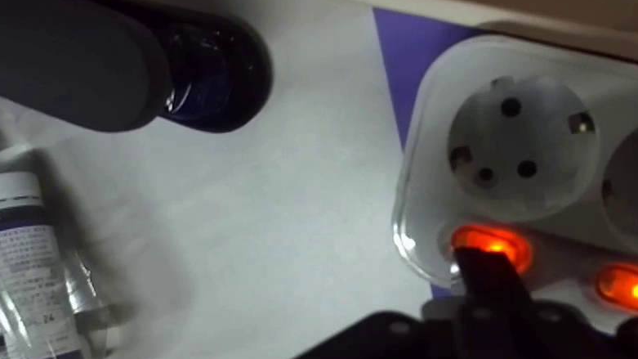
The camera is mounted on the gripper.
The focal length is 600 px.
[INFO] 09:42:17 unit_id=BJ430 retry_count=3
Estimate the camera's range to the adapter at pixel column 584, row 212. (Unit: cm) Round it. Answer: The adapter at pixel column 584, row 212 has a depth from the camera of 16 cm.
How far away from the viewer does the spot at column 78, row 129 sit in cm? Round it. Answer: The camera sees the spot at column 78, row 129 at a depth of 25 cm.
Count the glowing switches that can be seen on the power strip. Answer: There are two glowing switches in view.
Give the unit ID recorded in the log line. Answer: BJ430
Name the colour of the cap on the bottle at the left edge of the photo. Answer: The cap is white.
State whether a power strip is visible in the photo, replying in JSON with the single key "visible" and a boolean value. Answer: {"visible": true}
